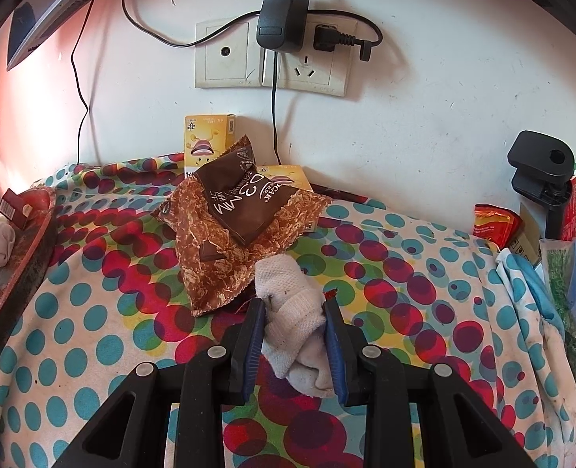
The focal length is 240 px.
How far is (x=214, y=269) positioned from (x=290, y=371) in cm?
7.7

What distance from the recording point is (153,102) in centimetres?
25.3

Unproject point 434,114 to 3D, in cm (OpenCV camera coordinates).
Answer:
(14.7, -12.2, 19.1)

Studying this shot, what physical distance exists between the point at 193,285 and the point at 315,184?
0.18 m

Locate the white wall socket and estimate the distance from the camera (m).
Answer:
[272, 55], 0.190 m

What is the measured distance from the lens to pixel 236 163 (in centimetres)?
17.9

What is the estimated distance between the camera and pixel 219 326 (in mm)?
146

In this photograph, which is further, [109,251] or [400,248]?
[400,248]

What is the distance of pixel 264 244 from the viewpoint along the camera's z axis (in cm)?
15.1

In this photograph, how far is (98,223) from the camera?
21.7cm

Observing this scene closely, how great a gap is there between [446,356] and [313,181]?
224 mm

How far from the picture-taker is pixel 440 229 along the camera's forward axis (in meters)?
0.25

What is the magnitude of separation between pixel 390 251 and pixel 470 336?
0.352 feet

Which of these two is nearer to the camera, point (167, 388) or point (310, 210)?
point (167, 388)

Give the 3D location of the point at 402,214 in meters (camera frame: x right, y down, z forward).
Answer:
(0.133, -0.023, 0.260)

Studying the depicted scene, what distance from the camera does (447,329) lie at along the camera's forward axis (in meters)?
0.15

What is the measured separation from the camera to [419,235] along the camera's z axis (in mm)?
233

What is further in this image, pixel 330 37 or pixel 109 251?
pixel 109 251

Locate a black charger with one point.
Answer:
(282, 11)
